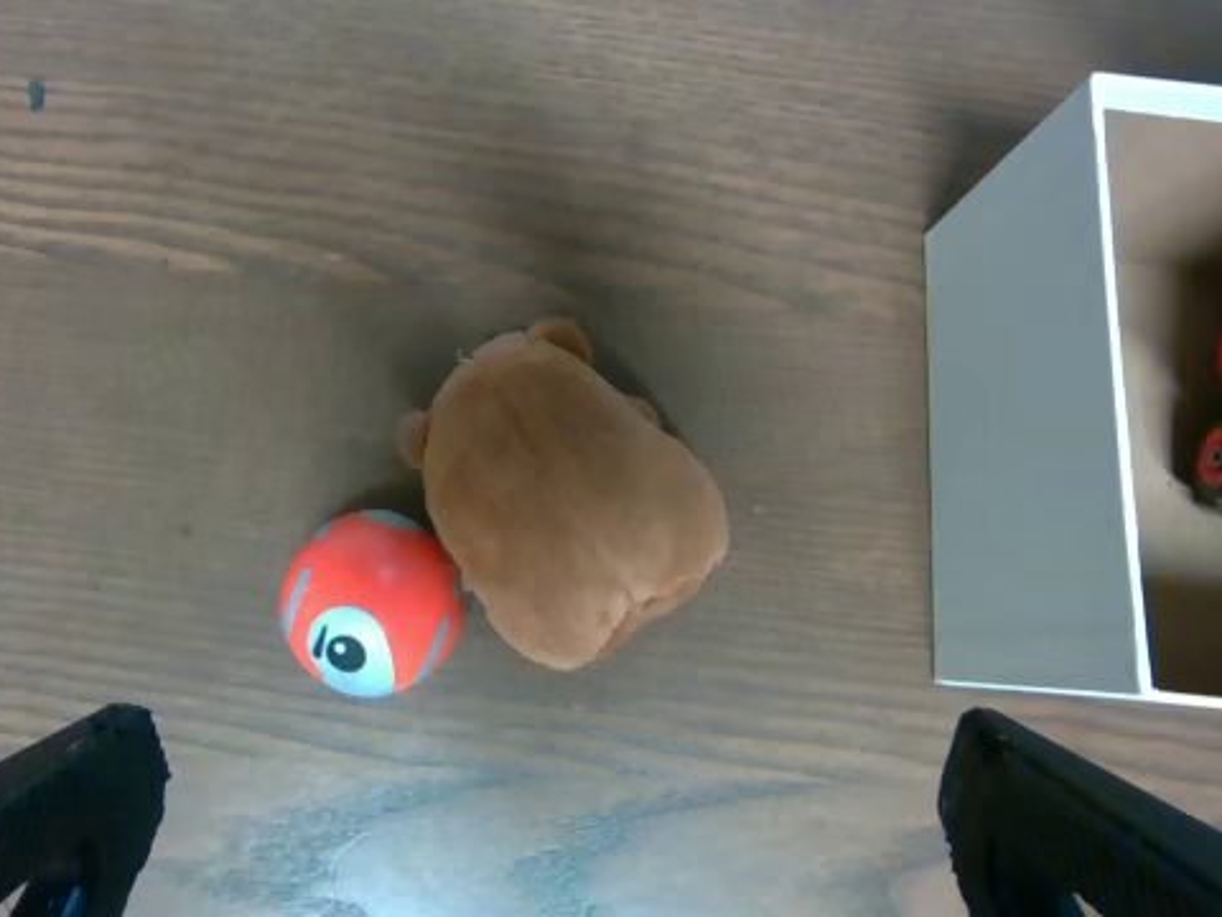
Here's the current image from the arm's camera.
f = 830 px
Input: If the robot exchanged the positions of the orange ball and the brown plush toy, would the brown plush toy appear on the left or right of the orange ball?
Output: Left
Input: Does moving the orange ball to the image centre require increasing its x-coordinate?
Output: Yes
